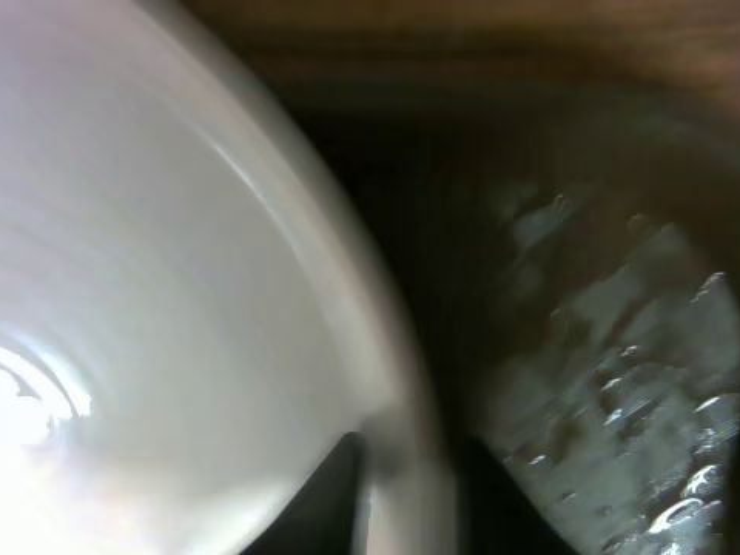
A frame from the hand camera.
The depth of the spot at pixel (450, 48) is 3.6 in.
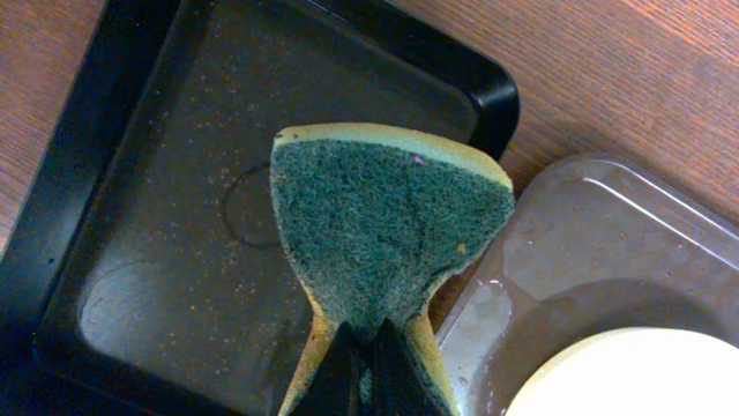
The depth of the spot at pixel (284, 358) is 9.0 in.
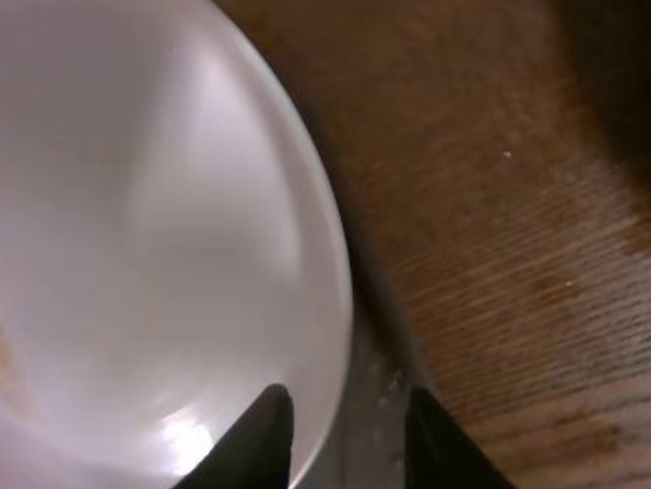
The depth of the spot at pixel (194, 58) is 5.6 in.
